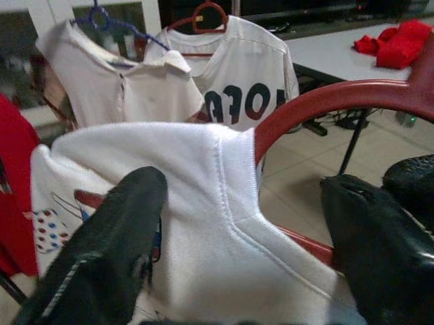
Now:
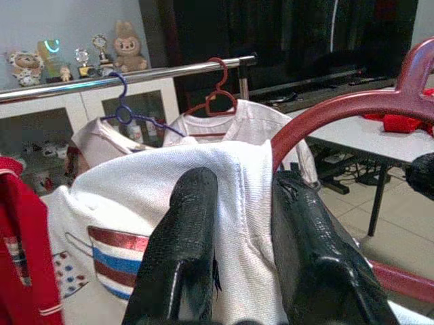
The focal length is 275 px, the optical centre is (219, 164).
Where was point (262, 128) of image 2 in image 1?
[252, 51]
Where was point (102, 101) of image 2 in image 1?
[72, 7]
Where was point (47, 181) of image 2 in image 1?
[15, 98]
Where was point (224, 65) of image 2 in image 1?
out of view
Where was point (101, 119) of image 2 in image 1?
[71, 22]
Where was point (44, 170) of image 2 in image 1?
[10, 87]
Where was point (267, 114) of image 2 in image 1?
[259, 35]
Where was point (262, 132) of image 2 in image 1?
[251, 55]
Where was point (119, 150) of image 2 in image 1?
[94, 61]
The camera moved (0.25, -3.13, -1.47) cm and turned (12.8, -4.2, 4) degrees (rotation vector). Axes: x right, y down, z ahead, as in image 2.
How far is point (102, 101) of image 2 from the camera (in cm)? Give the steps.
Same point in image 1: (72, 7)
Lens distortion: small
Corrected for the turn = (72, 7) rotated by (-12.8, 4.2, -4) degrees = (101, 92)
Parallax in y = 92 - 101 = -9 px, too small to triangulate
Estimated depth ≈ 98.3 cm
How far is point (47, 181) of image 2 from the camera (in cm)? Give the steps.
Same point in image 1: (15, 98)
Lens distortion: small
Corrected for the turn = (15, 98) rotated by (-12.8, 4.2, -4) degrees = (47, 175)
Parallax in y = 175 - 181 = -6 px, too small to triangulate
Estimated depth ≈ 103.4 cm
